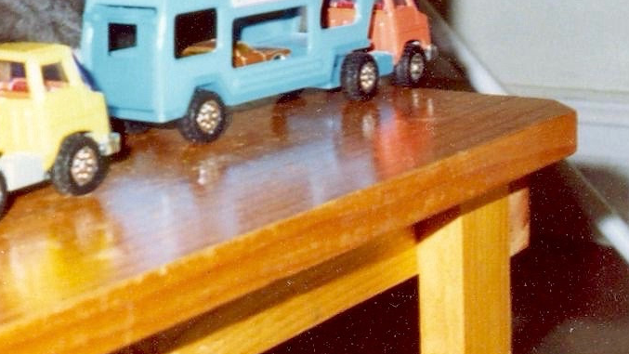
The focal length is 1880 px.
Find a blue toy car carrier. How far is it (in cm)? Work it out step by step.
Location: (230, 39)
Edge pixels: (83, 61), (369, 17)
Apparent size = √((369 - 83)² + (61 - 17)²) = 289 px
Physical size ≈ 12.8 cm
Distance = focal length · physical size / apparent size = 1880 · 12.8 / 289 = 83.3 cm
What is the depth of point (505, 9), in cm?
138.2
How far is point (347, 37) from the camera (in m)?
0.886
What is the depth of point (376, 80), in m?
0.898
